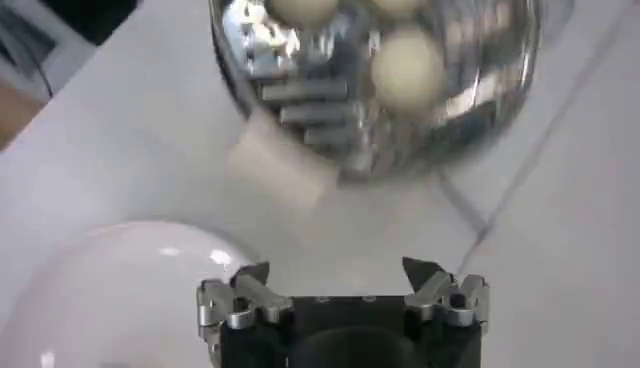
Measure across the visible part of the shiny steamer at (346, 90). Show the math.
Real size ≈ 26.0 cm
Endpoints: (231, 90), (527, 90)
Size in the image = 527 - 231 = 296 px
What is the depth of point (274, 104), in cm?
30.8
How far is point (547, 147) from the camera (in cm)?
56.0
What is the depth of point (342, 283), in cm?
47.3
